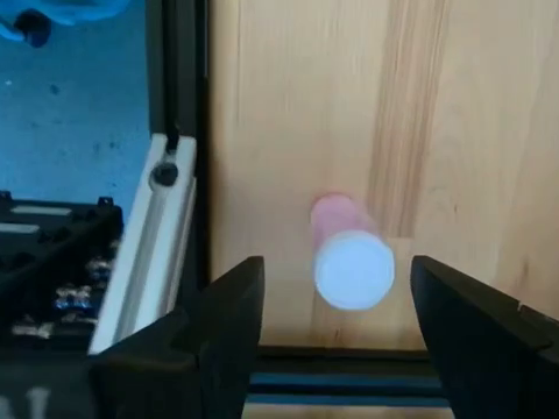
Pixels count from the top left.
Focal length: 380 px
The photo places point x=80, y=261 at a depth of 28.7 cm.
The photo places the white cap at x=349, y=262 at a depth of 11.3 cm.
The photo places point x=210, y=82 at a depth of 16.1 cm.
